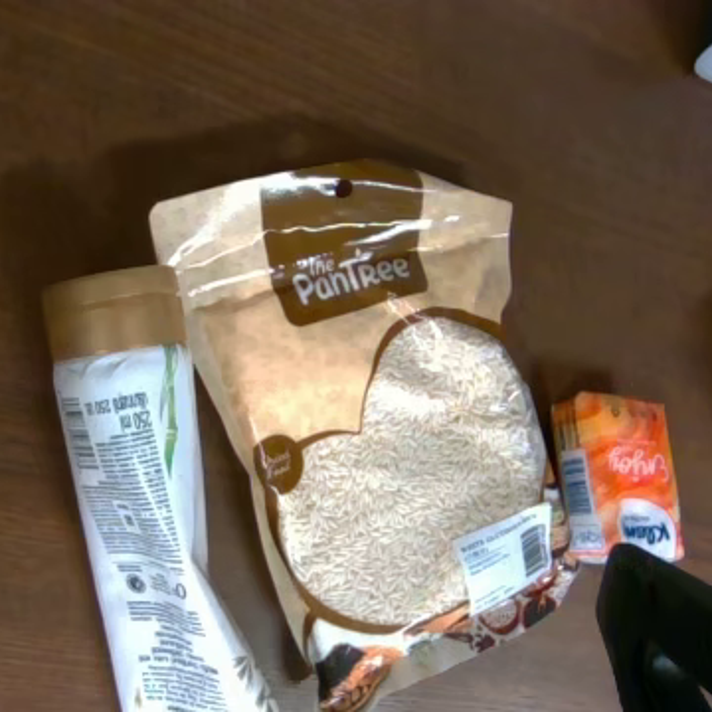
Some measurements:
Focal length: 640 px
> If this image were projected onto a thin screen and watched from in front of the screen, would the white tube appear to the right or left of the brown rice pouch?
left
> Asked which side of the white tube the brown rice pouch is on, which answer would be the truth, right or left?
right
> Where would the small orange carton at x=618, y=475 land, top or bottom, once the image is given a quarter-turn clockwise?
bottom
